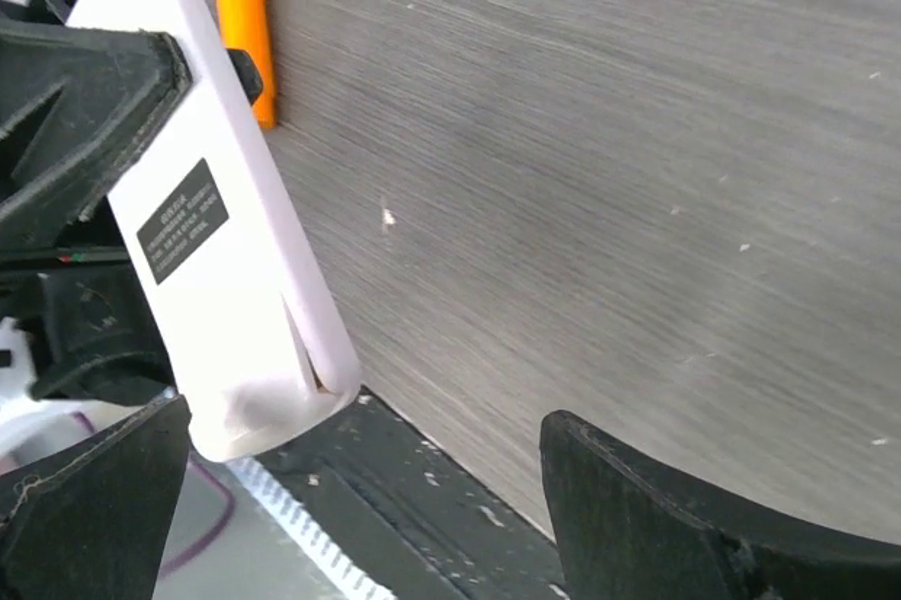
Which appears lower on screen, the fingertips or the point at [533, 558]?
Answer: the point at [533, 558]
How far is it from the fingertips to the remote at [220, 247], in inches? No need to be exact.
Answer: 2in
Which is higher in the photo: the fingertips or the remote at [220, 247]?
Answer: the remote at [220, 247]
